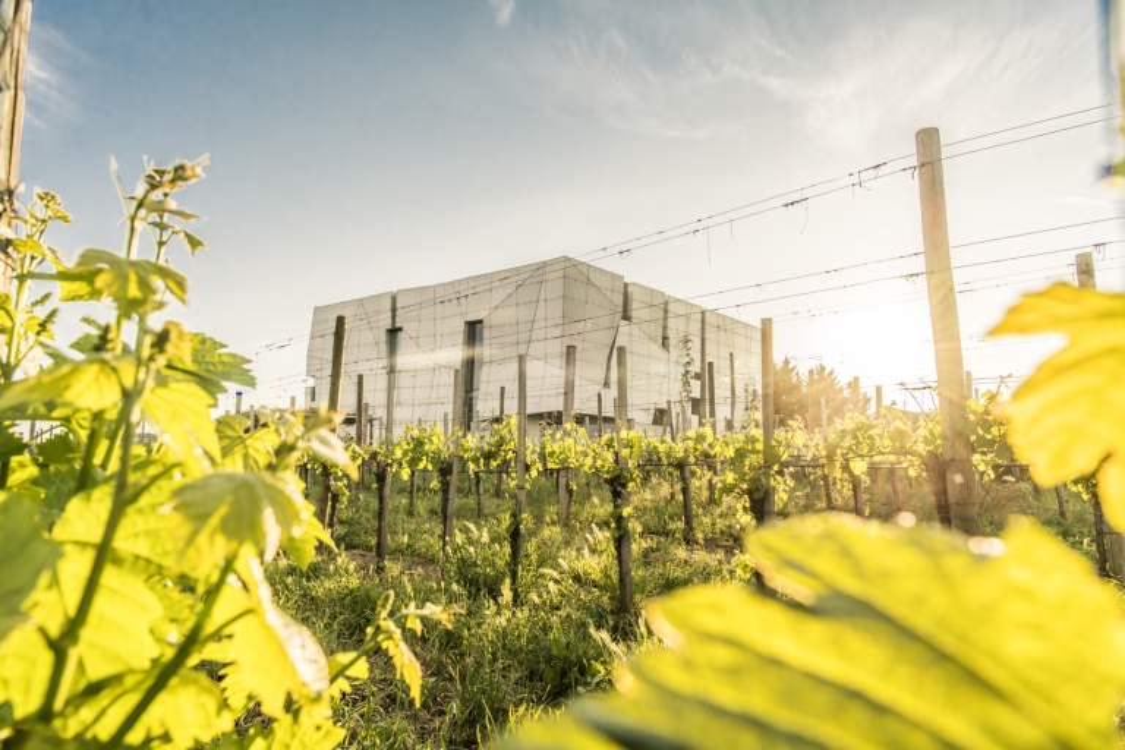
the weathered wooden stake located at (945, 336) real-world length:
5.9 feet
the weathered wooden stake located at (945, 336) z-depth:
11.2 feet
